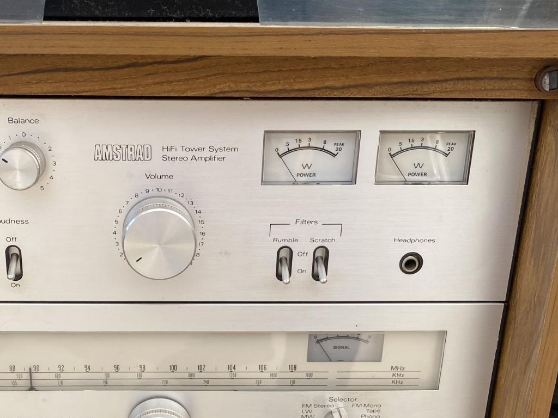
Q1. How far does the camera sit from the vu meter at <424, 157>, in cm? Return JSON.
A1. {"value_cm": 59.0}

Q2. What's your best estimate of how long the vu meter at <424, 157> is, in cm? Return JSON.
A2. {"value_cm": 5.1}

